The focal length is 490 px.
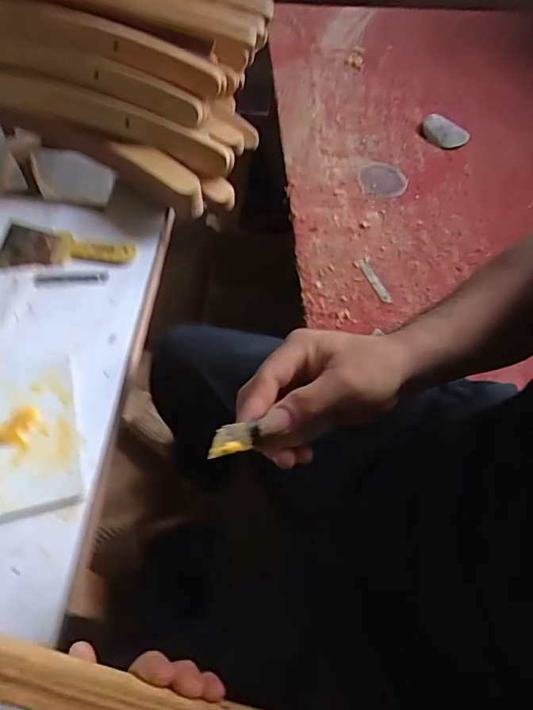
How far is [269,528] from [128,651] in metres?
0.35

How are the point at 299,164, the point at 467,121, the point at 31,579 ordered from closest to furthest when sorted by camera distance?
the point at 31,579, the point at 299,164, the point at 467,121

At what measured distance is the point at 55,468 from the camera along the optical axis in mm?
555

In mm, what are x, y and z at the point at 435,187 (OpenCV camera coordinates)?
(331, -330, 969)

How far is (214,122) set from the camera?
2.627 feet

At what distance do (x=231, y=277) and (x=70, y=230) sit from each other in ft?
1.48

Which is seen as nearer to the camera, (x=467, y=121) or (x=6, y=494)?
(x=6, y=494)

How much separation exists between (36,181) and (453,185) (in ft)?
4.94

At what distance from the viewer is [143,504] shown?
3.268 feet

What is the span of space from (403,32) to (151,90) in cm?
87.0

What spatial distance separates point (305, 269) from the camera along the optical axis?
32.59 inches

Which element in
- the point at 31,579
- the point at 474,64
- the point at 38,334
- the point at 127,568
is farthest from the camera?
the point at 474,64

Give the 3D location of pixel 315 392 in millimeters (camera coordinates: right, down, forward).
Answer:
(32, 25, 324)

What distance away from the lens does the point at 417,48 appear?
1.26 metres

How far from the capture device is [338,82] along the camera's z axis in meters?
1.15

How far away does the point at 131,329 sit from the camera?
0.67 m

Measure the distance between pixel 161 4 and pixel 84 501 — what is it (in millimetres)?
682

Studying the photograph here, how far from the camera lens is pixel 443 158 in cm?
101.2

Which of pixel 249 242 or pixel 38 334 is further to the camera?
pixel 249 242

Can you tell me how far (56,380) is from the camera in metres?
0.60

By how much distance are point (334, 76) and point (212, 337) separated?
867 mm

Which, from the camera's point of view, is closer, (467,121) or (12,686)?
(12,686)

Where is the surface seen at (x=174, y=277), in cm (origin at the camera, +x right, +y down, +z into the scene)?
(-21.0, -17.6, 112.0)
